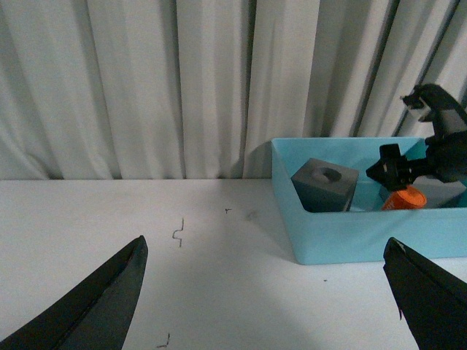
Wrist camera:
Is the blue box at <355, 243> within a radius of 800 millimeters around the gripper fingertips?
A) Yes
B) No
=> A
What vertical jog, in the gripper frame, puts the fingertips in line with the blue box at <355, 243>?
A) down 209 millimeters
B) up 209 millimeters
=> A
